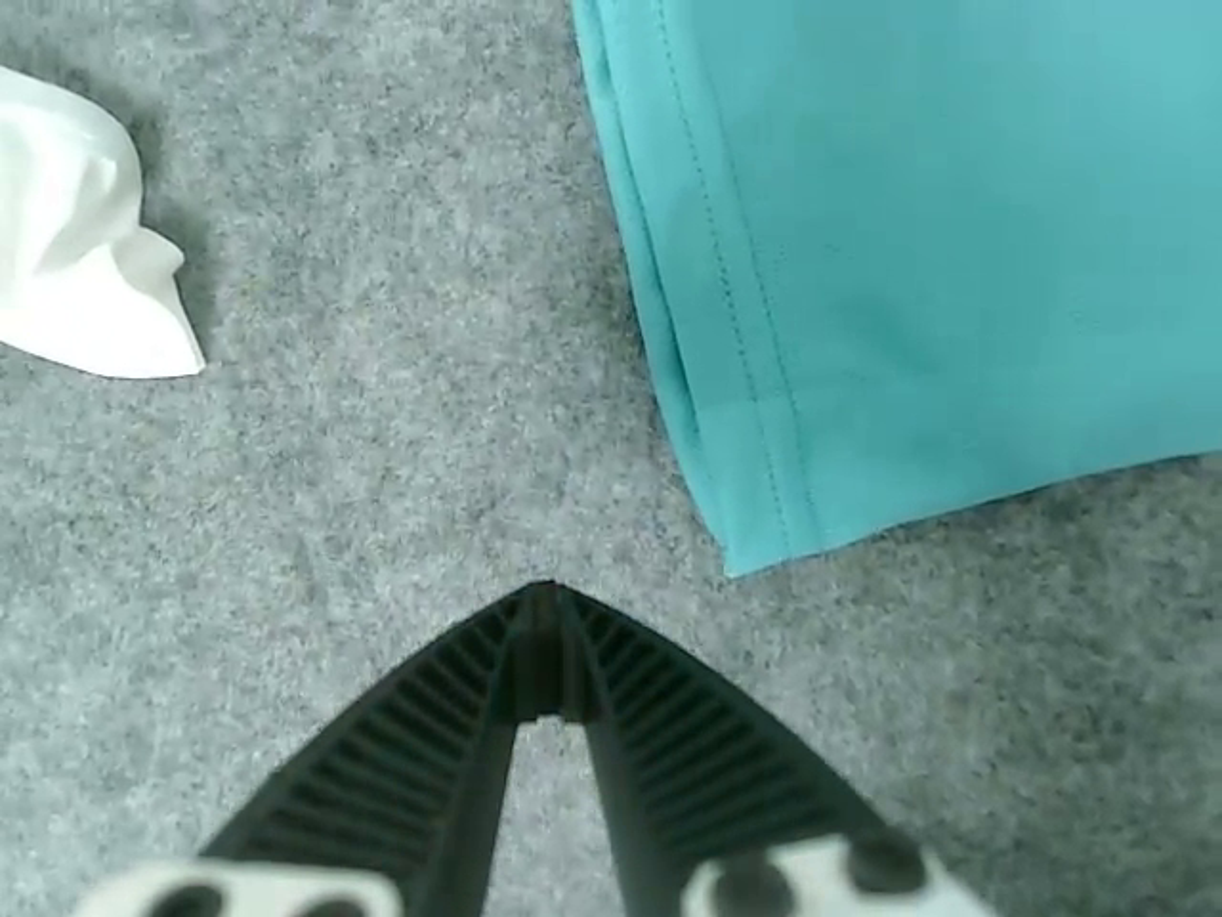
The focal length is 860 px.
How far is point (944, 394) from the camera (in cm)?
17.3
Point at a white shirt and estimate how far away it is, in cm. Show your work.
Pixel: (86, 251)
Edges: (103, 109), (103, 373)
Span in the image = 373 - 109 = 264 px
Physical span ≈ 5.3 cm
Depth = focal length × physical span / span in the image = 860 × 5.3 / 264 = 17.3 cm
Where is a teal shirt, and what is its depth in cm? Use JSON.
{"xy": [917, 251], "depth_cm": 16.9}
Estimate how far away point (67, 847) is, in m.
0.209
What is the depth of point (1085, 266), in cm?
16.8
